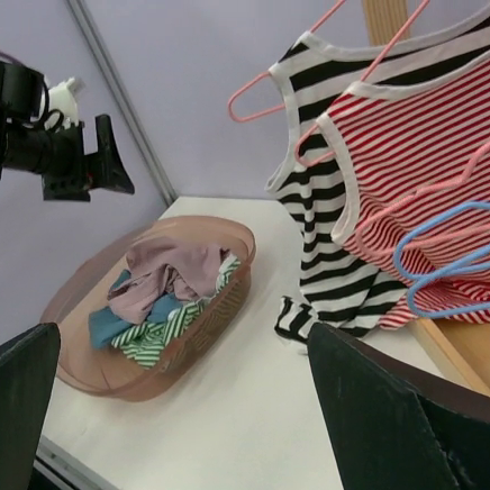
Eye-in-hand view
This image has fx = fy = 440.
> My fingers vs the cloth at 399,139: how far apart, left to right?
22.0 centimeters to the right
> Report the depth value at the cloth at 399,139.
about 44.7 centimeters
